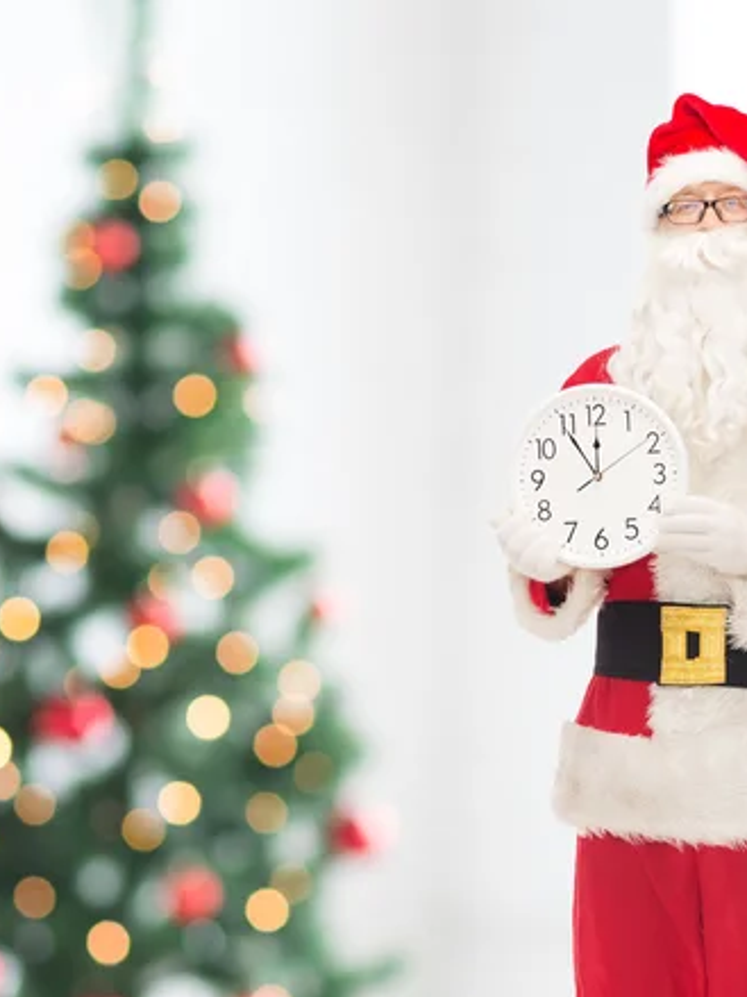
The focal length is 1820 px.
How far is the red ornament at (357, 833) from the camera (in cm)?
252.3
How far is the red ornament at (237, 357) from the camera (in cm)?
247.5
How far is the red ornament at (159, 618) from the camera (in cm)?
243.0
